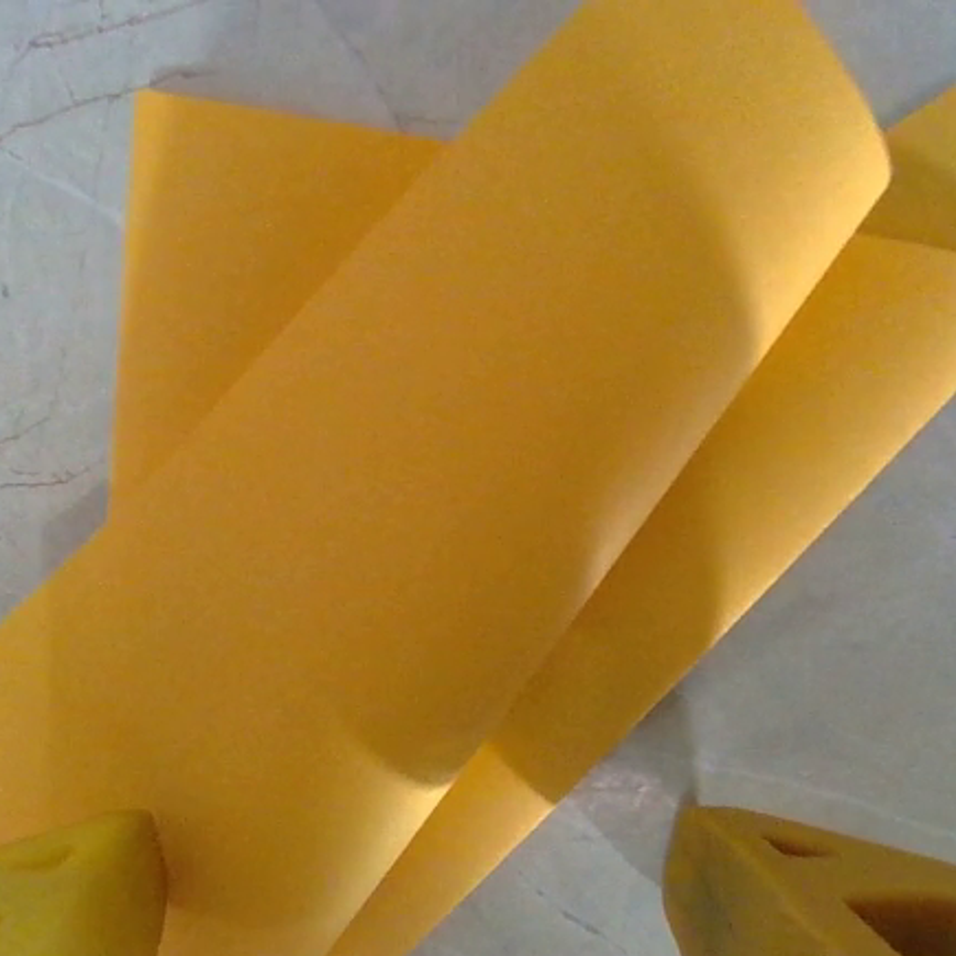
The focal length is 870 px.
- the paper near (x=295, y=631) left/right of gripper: left
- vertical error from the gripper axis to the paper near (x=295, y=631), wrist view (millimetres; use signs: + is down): -29
